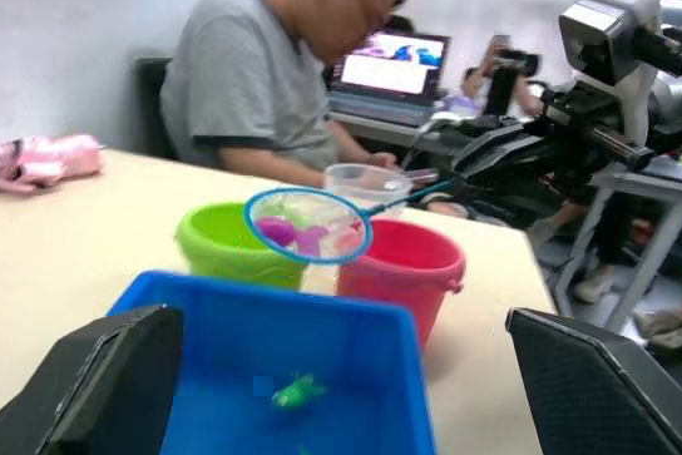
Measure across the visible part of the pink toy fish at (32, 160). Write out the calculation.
Real size ≈ 6.6 cm
Edges: (27, 137), (40, 188)
Size in the image = sqrt((40 - 27)^2 + (188 - 137)^2) = 53 px
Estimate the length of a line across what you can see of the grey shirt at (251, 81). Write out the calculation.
Real size ≈ 32.9 cm
Edges: (166, 79), (321, 83)
Size in the image = sqrt((321 - 166)^2 + (83 - 79)^2) = 155 px
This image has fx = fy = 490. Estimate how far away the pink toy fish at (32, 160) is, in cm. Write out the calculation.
Distance = focal length * real size / size in the image = 490 * 6.6 / 53 = 61.0 cm
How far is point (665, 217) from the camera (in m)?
1.226
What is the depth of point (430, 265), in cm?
37.6
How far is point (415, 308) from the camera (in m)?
0.378
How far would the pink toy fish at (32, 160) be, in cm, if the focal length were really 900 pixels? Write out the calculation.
Distance = focal length * real size / size in the image = 900 * 6.6 / 53 = 112.1 cm
